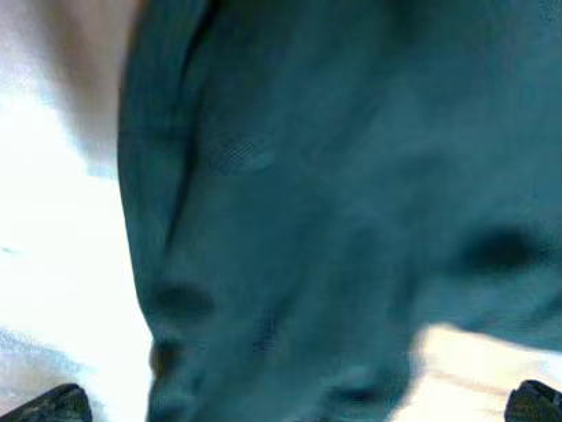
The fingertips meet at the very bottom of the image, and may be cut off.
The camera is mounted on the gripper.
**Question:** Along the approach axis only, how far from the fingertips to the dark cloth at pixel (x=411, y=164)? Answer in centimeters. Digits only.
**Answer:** 10.2

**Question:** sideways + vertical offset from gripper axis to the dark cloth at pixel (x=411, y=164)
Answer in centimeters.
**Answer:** right: 4.5 and up: 2.4

